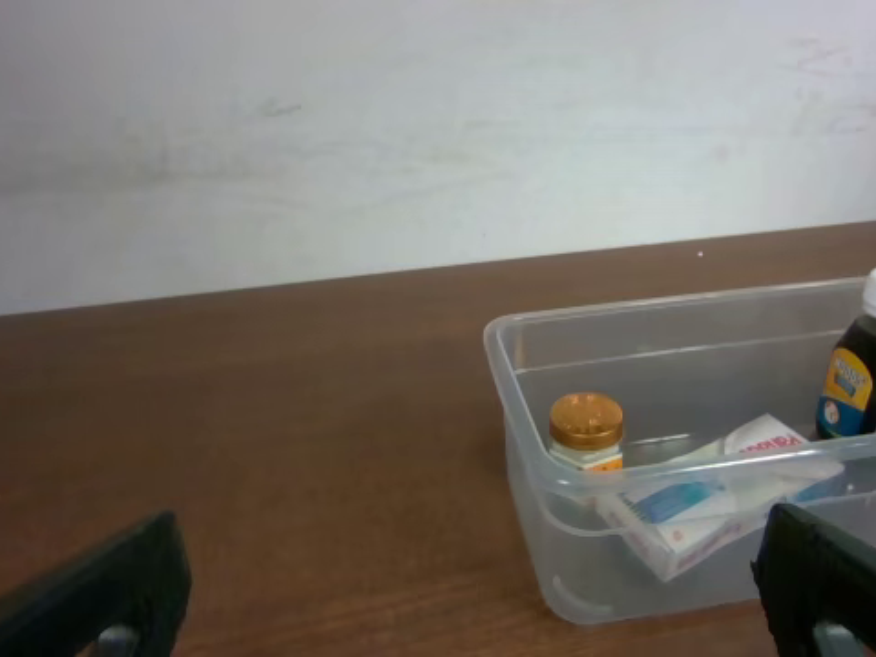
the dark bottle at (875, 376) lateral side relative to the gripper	right
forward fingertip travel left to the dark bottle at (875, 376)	209 mm
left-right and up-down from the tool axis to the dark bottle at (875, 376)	218 mm to the right, 93 mm down
